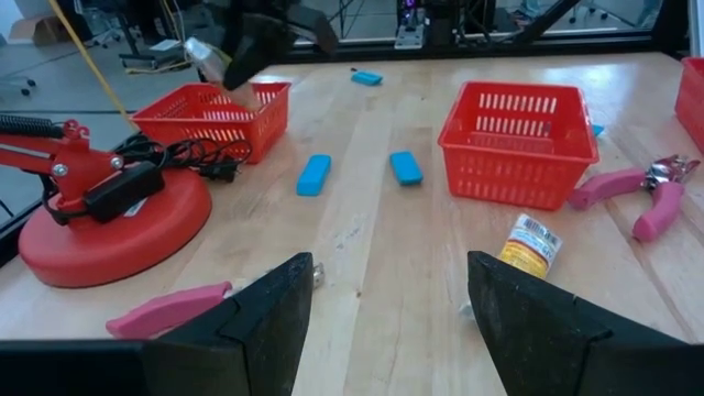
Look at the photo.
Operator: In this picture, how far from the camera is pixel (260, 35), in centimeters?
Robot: about 34.4 centimeters
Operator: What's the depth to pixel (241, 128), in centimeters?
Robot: about 36.3 centimeters
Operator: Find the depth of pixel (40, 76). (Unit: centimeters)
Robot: about 404.2 centimeters
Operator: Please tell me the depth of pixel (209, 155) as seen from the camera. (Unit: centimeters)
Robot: about 36.0 centimeters
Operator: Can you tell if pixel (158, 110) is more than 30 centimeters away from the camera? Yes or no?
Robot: yes
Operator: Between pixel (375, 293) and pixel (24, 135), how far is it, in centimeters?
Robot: about 27.2 centimeters
